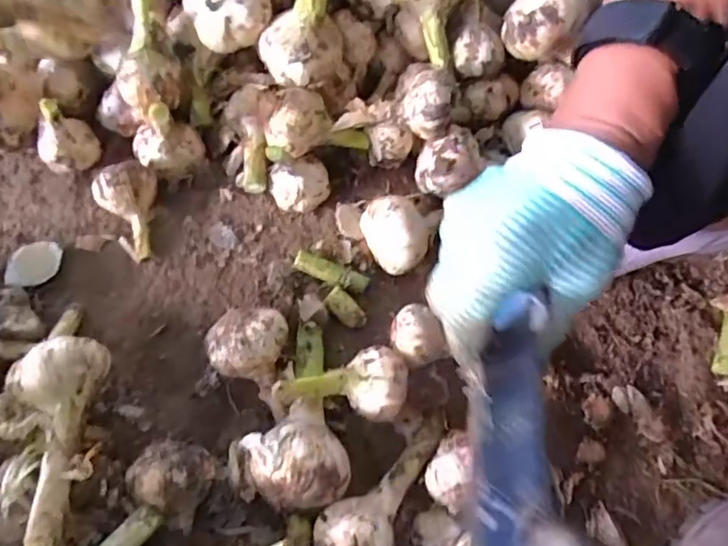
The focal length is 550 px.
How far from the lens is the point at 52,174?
1.525 feet

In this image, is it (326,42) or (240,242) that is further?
(240,242)

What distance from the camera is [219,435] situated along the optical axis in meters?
0.395

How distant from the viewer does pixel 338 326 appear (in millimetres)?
413

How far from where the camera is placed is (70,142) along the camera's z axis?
0.437 metres

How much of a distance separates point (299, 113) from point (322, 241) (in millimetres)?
101

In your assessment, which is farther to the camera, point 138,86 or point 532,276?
point 138,86

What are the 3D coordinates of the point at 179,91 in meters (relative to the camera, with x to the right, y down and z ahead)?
(-0.137, -0.135, 0.413)

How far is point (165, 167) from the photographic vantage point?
444 millimetres

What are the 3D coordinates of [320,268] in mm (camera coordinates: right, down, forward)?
(-33, -4, 425)

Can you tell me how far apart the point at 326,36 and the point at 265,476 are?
1.000ft

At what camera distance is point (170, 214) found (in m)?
0.456

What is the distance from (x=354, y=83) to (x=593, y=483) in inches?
13.96

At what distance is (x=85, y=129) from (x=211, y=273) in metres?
0.158

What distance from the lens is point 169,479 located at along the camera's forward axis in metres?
0.338

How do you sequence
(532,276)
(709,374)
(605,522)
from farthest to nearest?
(709,374), (605,522), (532,276)

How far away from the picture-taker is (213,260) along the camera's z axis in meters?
0.442

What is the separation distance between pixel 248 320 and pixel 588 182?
0.229 meters

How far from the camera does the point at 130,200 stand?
1.384ft

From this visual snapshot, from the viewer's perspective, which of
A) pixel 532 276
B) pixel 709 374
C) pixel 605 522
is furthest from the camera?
pixel 709 374

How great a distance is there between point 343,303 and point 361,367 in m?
0.060

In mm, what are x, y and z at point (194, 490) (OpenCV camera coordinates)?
(-105, 135, 345)

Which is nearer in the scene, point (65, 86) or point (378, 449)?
point (378, 449)
